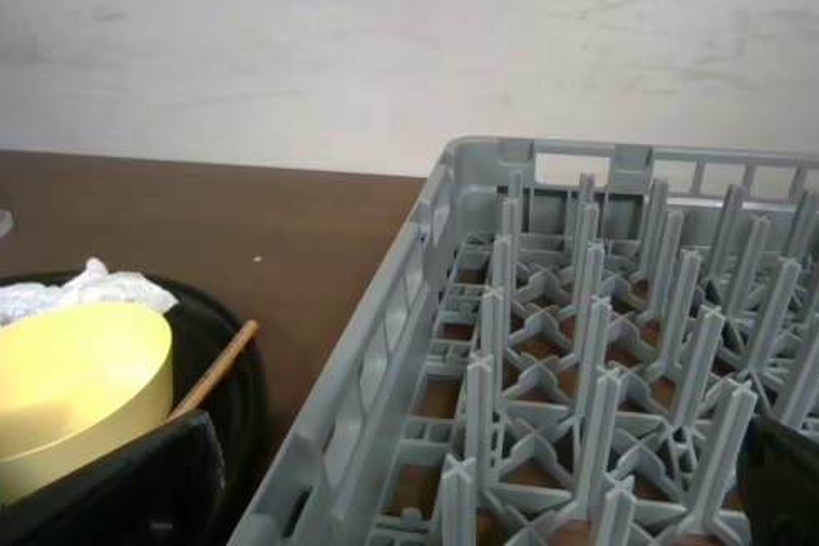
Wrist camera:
Operator: To slide the bowl near (61, 387) toward the centre of the photo, which side of it should you push on, left or right?
Robot: Left
Operator: With pixel x increasing to the right, is the chopstick near (213, 369)'s x-coordinate minus the image centre's x negative or positive?
Robot: Negative
Operator: Which direction, right or left, would the chopstick near (213, 369) travel in this view if relocated to the gripper's other side?
Robot: Right
